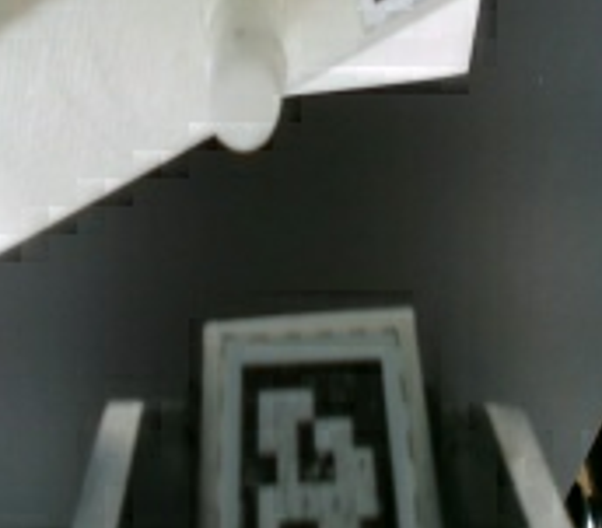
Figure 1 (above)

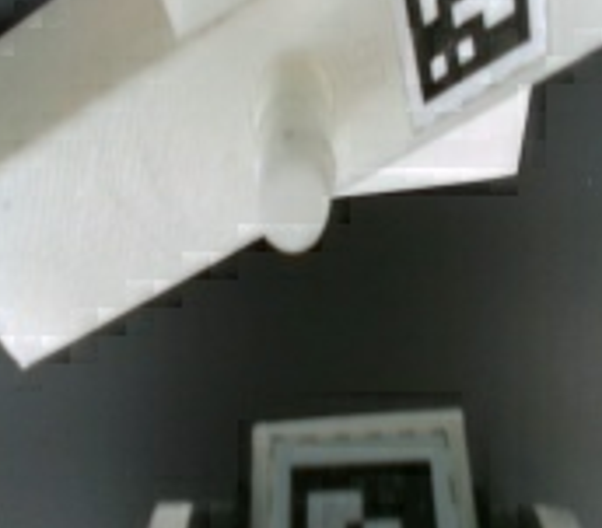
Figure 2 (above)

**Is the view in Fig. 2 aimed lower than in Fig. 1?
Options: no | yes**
no

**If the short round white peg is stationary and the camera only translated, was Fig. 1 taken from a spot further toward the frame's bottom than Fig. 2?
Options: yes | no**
yes

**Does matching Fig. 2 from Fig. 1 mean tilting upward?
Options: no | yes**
yes

